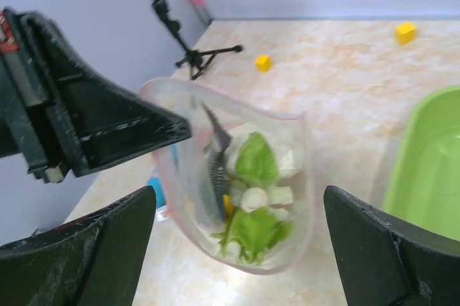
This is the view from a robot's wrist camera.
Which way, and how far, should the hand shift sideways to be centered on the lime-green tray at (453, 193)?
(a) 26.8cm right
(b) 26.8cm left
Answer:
a
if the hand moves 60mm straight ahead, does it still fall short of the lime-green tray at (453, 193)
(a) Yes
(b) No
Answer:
a
